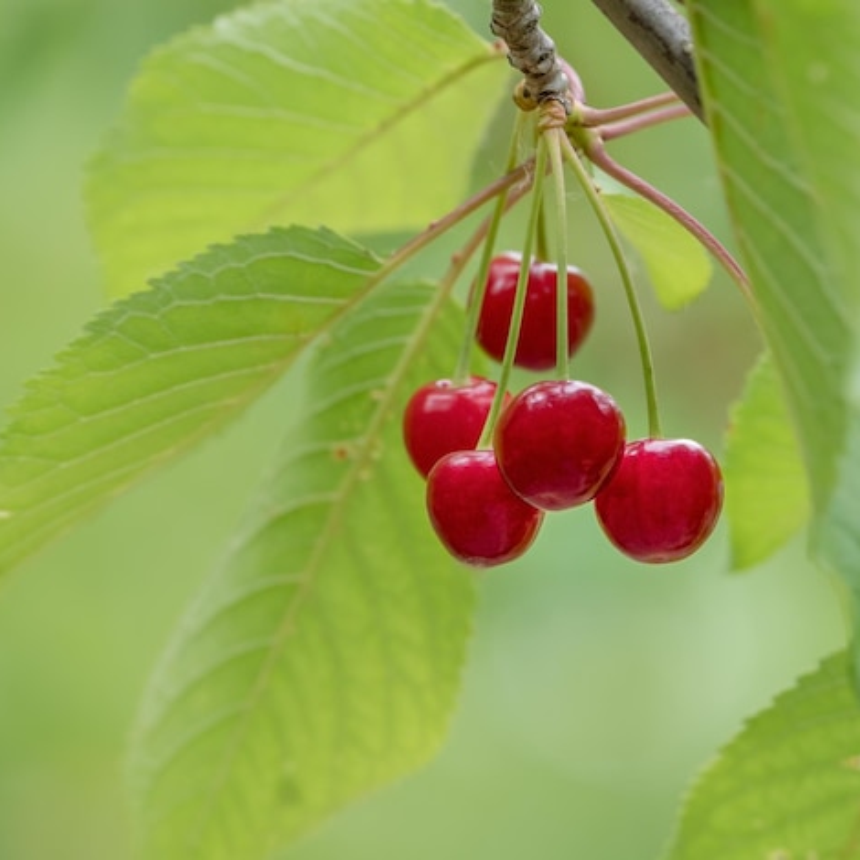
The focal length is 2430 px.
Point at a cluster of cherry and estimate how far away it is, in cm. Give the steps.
Location: (549, 443)
Endpoints: (436, 381), (692, 549)
Size in pixels = √((692 − 436)² + (549 − 381)²) = 306 px
Physical size ≈ 4.8 cm
Distance from the camera = focal length × physical size / size in pixels = 2430 × 4.8 / 306 = 38.1 cm
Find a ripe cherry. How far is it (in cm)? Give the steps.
Location: (661, 500)
Endpoints: (621, 549), (705, 449)
Size in pixels = √((705 − 621)² + (549 − 449)²) = 131 px
Physical size ≈ 2.1 cm
Distance from the camera = focal length × physical size / size in pixels = 2430 × 2.1 / 131 = 39.0 cm
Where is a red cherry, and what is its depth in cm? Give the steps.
Location: (559, 443)
Endpoints: (513, 489), (606, 394)
Size in pixels = √((606 − 513)² + (489 − 394)²) = 133 px
Physical size ≈ 2.0 cm
Distance from the camera = focal length × physical size / size in pixels = 2430 × 2.0 / 133 = 36.5 cm
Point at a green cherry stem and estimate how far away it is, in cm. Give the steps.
Location: (518, 291)
Endpoints: (489, 445), (544, 141)
Size in pixels = √((544 − 489)² + (445 − 141)²) = 309 px
Physical size ≈ 4.8 cm
Distance from the camera = focal length × physical size / size in pixels = 2430 × 4.8 / 309 = 37.7 cm
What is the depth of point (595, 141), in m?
0.401
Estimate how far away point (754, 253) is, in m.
0.302
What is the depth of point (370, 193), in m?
0.510
